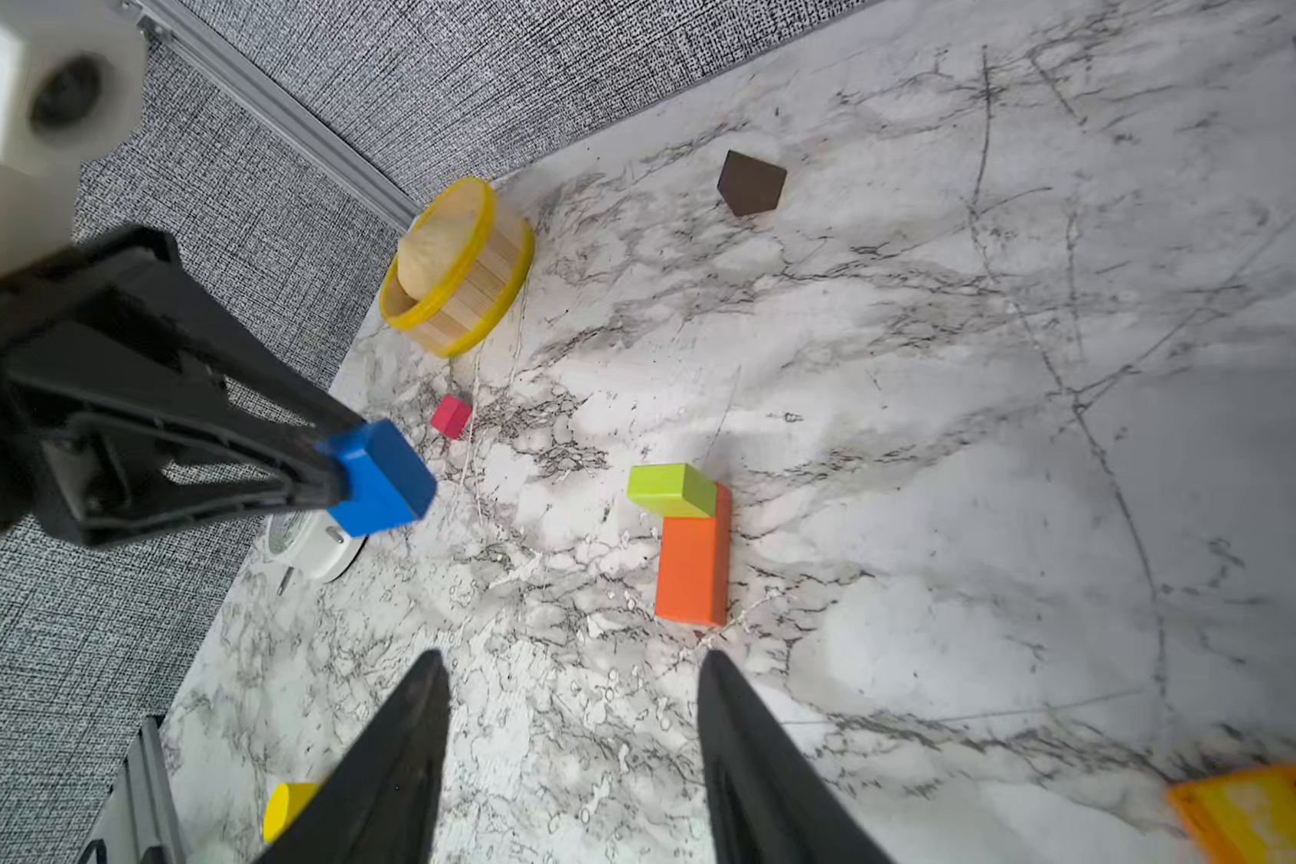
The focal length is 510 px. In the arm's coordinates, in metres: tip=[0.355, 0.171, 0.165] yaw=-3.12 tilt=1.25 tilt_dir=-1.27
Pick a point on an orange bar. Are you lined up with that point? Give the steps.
Orange bar: at (690, 559)
Going straight down, the gripper lands at: (833, 751)
Offset right in the picture: about -0.036 m
Offset up in the picture: about 0.072 m
Picture right, in the arm's axes = (cos(yaw), sin(yaw)) = (cos(-3.12), sin(-3.12)) = (-1.000, -0.022)
Picture up, in the arm's axes = (-sin(yaw), cos(yaw)) = (0.022, -1.000)
Move = offset right * picture right + offset up * picture up = -0.036 * (-1.000, -0.022) + 0.072 * (0.022, -1.000) = (0.038, -0.071) m
New position = tip + move = (0.355, 0.171) + (0.038, -0.071) = (0.393, 0.100) m
Distance to move = sqrt(0.038^2 + (-0.071)^2) = 0.081 m
Lined up (within 0.02 m)? 0.081 >= 0.02, so no
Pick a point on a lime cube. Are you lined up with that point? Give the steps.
Lime cube: at (669, 488)
Going straight down, the gripper lands at: (833, 751)
Offset right in the picture: about -0.026 m
Offset up in the picture: about 0.090 m
Picture right, in the arm's axes = (cos(yaw), sin(yaw)) = (cos(-3.12), sin(-3.12)) = (-1.000, -0.022)
Picture up, in the arm's axes = (-sin(yaw), cos(yaw)) = (0.022, -1.000)
Move = offset right * picture right + offset up * picture up = -0.026 * (-1.000, -0.022) + 0.090 * (0.022, -1.000) = (0.028, -0.089) m
New position = tip + move = (0.355, 0.171) + (0.028, -0.089) = (0.383, 0.082) m
Distance to move = sqrt(0.028^2 + (-0.089)^2) = 0.093 m
Lined up (within 0.02 m)? 0.093 >= 0.02, so no
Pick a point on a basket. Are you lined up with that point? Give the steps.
Basket: at (475, 295)
Going straight down, the gripper lands at: (833, 751)
Offset right in the picture: about -0.195 m
Offset up in the picture: about 0.335 m
Picture right, in the arm's axes = (cos(yaw), sin(yaw)) = (cos(-3.12), sin(-3.12)) = (-1.000, -0.022)
Picture up, in the arm's axes = (-sin(yaw), cos(yaw)) = (0.022, -1.000)
Move = offset right * picture right + offset up * picture up = -0.195 * (-1.000, -0.022) + 0.335 * (0.022, -1.000) = (0.202, -0.331) m
New position = tip + move = (0.355, 0.171) + (0.202, -0.331) = (0.557, -0.160) m
Distance to move = sqrt(0.202^2 + (-0.331)^2) = 0.388 m
Lined up (within 0.02 m)? 0.388 >= 0.02, so no
